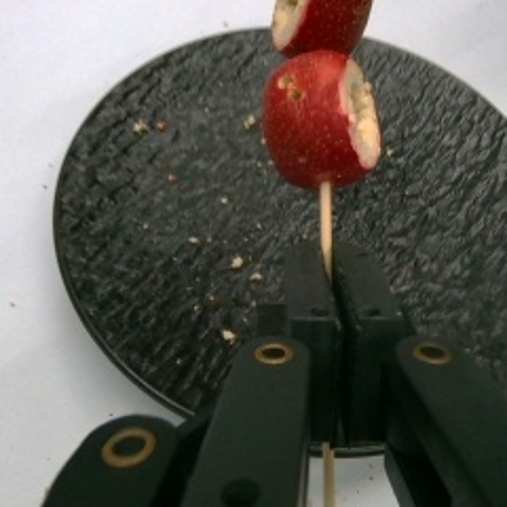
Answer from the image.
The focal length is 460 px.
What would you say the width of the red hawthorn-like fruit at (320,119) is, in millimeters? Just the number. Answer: 23
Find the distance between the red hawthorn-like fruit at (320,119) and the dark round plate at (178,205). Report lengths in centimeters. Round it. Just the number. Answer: 11
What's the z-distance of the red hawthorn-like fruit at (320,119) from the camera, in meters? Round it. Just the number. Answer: 0.09
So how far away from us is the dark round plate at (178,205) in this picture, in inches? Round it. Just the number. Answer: 7
